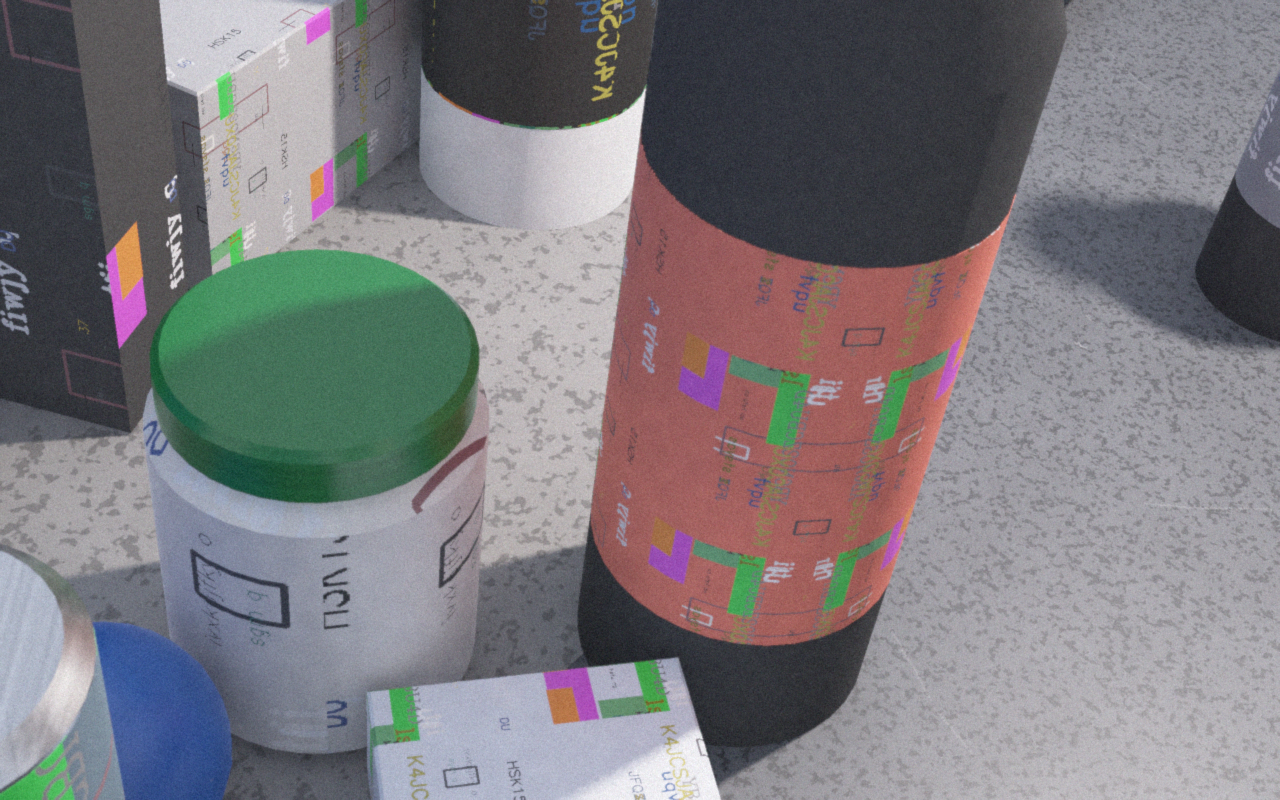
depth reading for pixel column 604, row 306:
52 centimetres.
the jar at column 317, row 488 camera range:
32 centimetres.
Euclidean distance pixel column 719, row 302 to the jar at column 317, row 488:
9 centimetres.
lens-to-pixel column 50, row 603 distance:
24 centimetres.
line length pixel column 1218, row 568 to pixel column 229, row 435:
29 centimetres.
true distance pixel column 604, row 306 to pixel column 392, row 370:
19 centimetres.
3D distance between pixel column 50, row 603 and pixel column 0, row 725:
2 centimetres.
